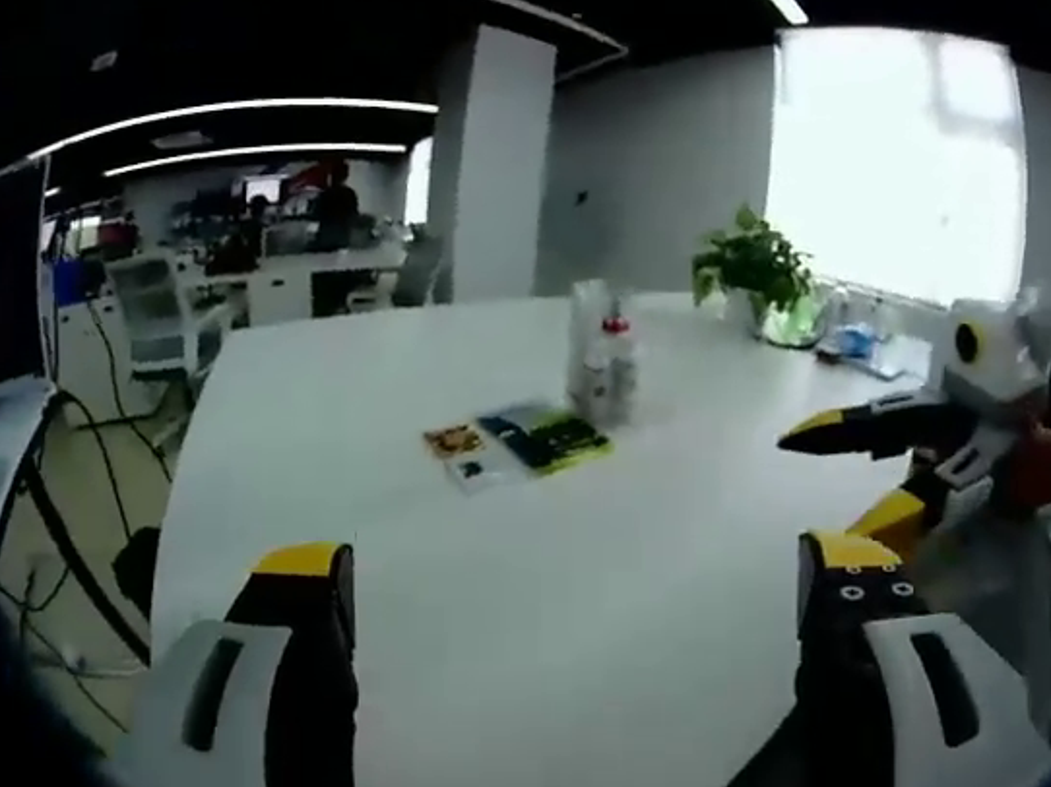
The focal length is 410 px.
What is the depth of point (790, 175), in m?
2.23
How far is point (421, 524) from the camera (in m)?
0.33
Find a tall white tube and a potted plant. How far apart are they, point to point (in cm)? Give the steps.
Tall white tube: at (586, 346), depth: about 51.4 cm
Potted plant: at (751, 270), depth: about 112.8 cm
Difference across the image: about 55.5 cm
Depth difference = 112.8 - 51.4 = 61.4 cm
Distance = sqrt(difference across the image^2 + depth difference^2) = sqrt(55.5^2 + 61.4^2) = 82.8 cm
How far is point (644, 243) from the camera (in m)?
3.18
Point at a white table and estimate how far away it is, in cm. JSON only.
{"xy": [534, 547], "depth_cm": 31.7}
